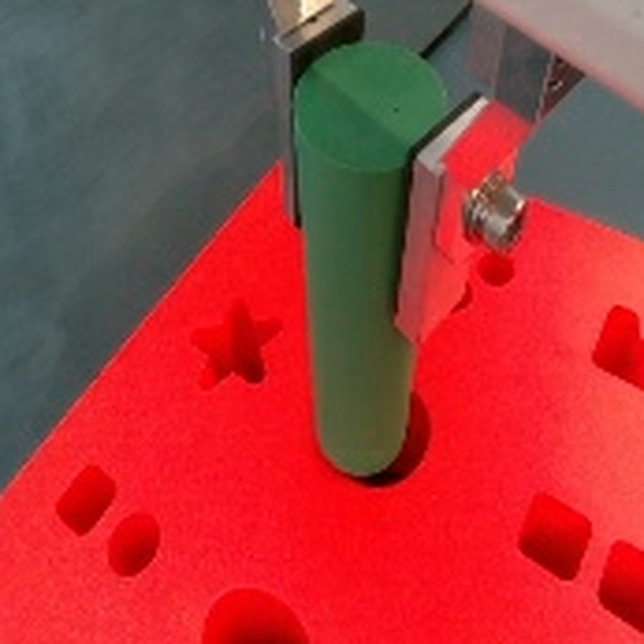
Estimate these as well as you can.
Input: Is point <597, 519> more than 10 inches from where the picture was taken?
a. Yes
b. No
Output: b. No
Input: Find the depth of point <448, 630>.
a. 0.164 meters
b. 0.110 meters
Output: a. 0.164 meters
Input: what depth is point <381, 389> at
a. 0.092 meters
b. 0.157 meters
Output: b. 0.157 meters
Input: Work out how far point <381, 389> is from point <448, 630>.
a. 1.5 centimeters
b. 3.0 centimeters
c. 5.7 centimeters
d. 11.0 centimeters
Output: c. 5.7 centimeters
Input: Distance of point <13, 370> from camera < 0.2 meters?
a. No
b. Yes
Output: a. No
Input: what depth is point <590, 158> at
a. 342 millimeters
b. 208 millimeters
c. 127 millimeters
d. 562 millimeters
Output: a. 342 millimeters
